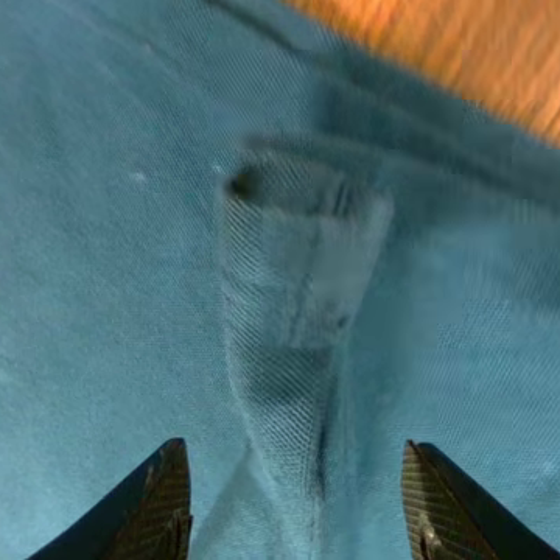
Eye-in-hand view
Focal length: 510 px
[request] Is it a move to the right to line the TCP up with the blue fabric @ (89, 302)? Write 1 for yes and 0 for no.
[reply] 0
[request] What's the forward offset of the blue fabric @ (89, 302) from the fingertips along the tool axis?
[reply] 0.083 m.
